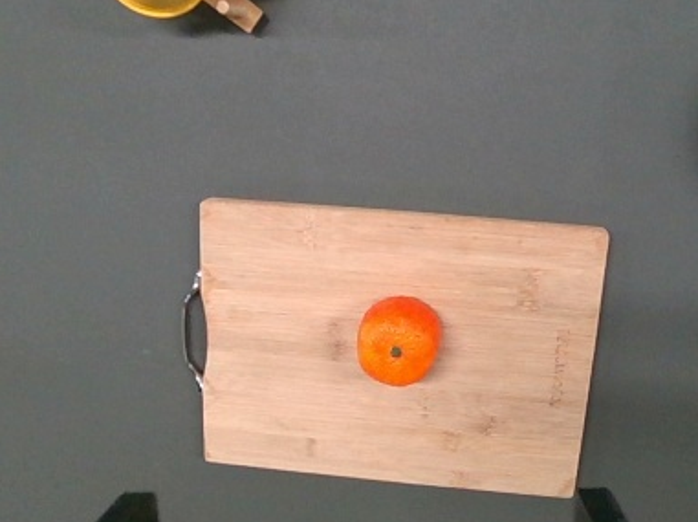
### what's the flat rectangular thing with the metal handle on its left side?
It's a wooden cutting board.

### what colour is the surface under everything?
The surface is dark grey.

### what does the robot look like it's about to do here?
It looks set to pick up the orange citrus fruit from the cutting board, though the grasp hasn't started.

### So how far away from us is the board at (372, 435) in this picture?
The depth at the board at (372, 435) is 0.615 m.

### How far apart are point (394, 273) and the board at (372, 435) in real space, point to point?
Measured in 3D, the distance from point (394, 273) to the board at (372, 435) is 0.146 m.

